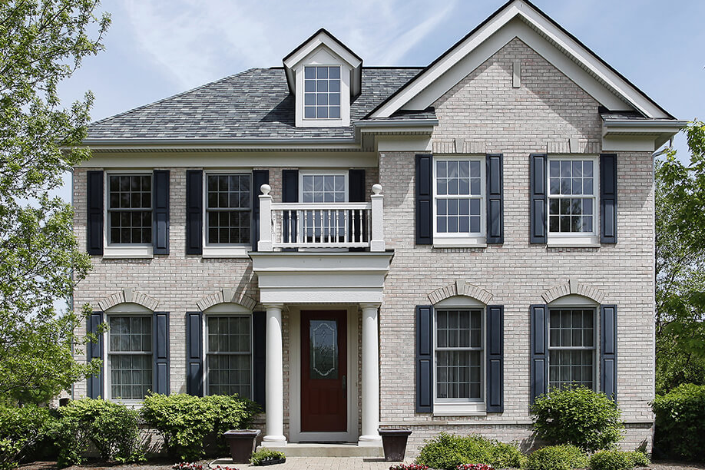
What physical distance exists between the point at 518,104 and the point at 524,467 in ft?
24.0

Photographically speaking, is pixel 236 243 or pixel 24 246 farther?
pixel 236 243

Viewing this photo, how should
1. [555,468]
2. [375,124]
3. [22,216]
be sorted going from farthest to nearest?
[375,124]
[555,468]
[22,216]

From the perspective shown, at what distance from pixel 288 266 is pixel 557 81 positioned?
691cm

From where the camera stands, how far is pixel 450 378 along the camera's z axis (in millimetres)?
13950

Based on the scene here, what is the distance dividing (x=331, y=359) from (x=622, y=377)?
6.12 m

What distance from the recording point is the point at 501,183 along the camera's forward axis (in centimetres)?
1404

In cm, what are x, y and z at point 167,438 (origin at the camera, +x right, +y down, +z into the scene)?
(-367, 402, 1315)

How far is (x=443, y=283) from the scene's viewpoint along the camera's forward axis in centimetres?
1391

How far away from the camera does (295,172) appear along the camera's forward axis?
1480 cm

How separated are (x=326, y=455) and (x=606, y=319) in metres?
6.38

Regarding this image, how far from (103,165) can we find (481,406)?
9.60 metres

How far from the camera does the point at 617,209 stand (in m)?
14.1

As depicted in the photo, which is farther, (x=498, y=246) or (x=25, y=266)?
(x=498, y=246)

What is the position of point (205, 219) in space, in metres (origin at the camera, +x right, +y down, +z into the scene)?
(-3.23, -0.35, 14.67)

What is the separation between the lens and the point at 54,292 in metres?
9.78

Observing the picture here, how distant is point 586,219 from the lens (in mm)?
14190

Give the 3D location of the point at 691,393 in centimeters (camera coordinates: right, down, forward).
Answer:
(701, 328, 1382)

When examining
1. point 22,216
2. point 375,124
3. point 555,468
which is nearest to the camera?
point 22,216

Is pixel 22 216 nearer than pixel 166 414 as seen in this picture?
Yes

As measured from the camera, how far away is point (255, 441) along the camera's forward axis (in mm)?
13189

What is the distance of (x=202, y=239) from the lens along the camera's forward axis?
14.5 meters

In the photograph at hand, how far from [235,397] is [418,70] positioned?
396 inches
